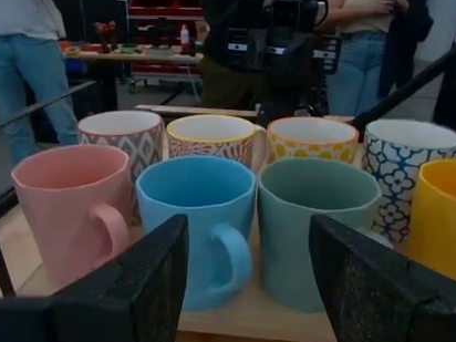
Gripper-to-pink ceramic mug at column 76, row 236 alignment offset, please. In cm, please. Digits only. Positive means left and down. (+12.4, +8.6)
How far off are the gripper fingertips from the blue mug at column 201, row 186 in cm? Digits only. 20.2
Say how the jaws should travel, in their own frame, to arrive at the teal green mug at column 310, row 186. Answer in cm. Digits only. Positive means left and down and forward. (-6.5, +6.3, +19.2)
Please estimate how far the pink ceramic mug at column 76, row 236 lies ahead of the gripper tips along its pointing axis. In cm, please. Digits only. 14.6
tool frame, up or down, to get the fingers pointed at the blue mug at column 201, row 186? down
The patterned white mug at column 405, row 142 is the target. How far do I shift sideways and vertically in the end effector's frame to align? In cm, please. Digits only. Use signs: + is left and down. (-15.5, +3.1)
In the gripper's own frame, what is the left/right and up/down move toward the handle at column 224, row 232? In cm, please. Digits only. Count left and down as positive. (+1.0, +6.2)
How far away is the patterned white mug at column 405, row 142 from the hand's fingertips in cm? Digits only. 27.0
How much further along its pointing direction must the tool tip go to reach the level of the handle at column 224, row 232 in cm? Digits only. 10.9
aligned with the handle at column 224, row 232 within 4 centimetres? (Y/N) N.
